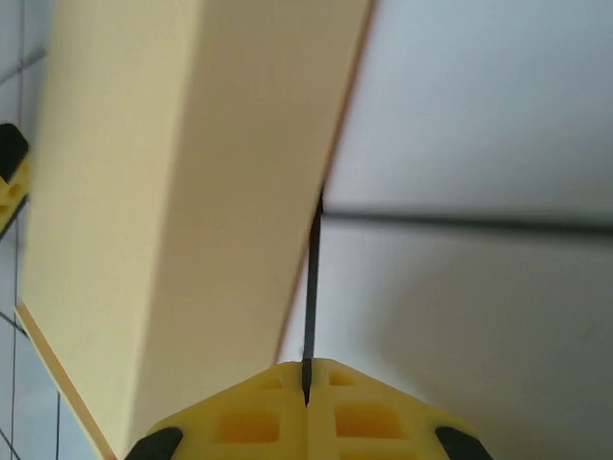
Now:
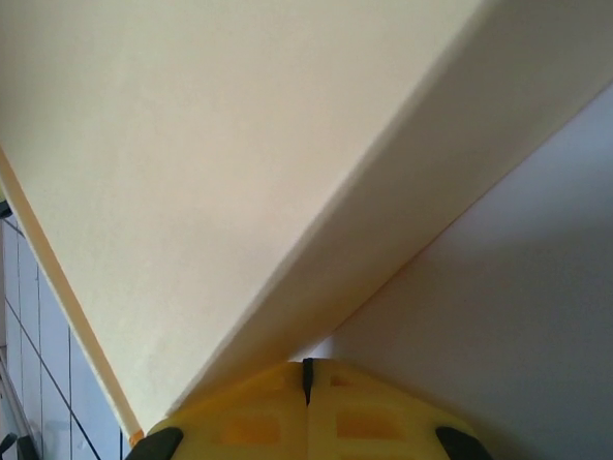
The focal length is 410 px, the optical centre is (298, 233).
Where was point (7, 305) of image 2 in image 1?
out of view
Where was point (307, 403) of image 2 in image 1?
on the gripper
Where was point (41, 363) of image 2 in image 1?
out of view
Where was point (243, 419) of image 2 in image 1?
on the gripper
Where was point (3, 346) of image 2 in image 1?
out of view
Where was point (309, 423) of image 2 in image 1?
on the gripper
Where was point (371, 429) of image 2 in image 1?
on the gripper
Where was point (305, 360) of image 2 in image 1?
on the gripper
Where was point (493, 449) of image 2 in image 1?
on the gripper
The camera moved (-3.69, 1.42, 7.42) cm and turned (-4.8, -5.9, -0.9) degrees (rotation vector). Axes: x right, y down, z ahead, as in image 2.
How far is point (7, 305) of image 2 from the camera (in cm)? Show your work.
Match in image 1: out of view, so can't triangulate
Estimated depth ~ 51.5 cm
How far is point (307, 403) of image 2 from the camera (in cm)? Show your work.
Match in image 1: it moves with the camera, so can't triangulate
Estimated depth ~ 7.0 cm
